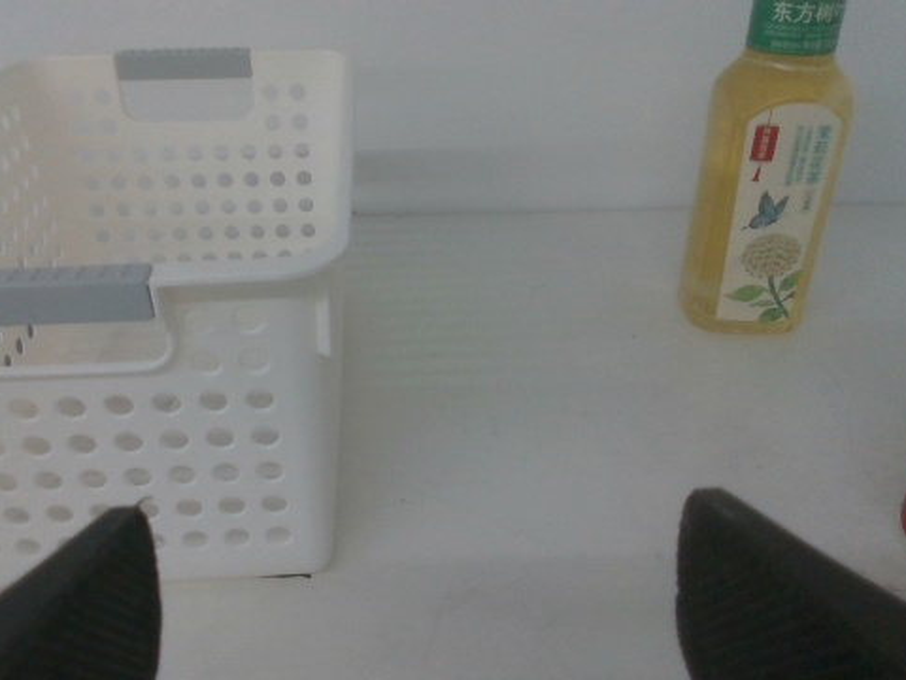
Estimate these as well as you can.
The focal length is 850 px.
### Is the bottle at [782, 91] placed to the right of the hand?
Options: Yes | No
Yes

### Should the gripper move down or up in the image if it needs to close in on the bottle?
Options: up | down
up

